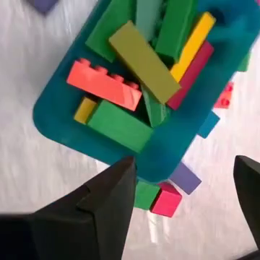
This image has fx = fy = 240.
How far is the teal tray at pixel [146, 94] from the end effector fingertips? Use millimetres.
122 millimetres
